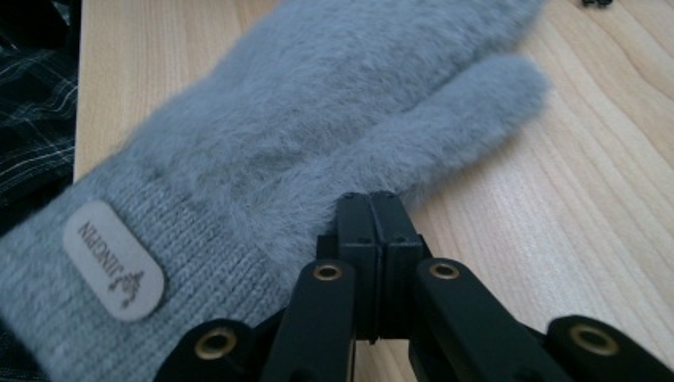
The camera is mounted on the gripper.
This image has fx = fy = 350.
**Question:** What's the distance from my viewpoint to the spot at [116, 34]?
**Answer:** 17.2cm

**Question:** What is the distance between the camera and the spot at [226, 171]?
**Answer:** 10.3cm

**Question:** Need depth of the spot at [609, 109] from the camera.
**Answer:** 12.6cm

**Question:** What is the depth value of the spot at [515, 303]?
**Answer:** 10.6cm

**Question:** depth of the spot at [242, 19]
**Answer:** 16.7cm

